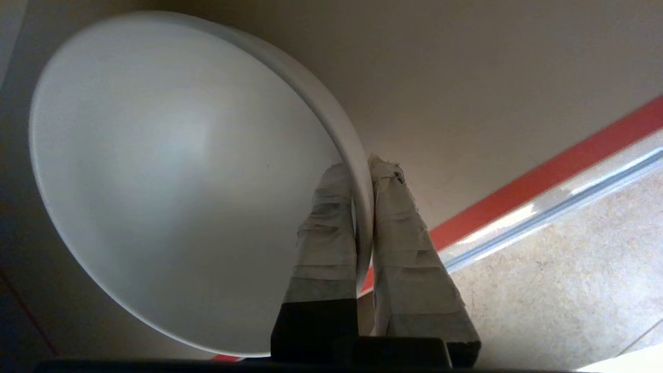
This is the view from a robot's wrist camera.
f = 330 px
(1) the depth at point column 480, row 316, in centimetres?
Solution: 63.1
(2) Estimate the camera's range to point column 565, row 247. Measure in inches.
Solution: 21.3
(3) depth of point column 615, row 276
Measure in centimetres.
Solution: 52.5
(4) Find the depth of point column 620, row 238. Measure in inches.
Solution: 20.0
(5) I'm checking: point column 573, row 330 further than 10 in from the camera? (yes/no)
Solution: Yes
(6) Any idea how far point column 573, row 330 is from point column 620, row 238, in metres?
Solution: 0.183
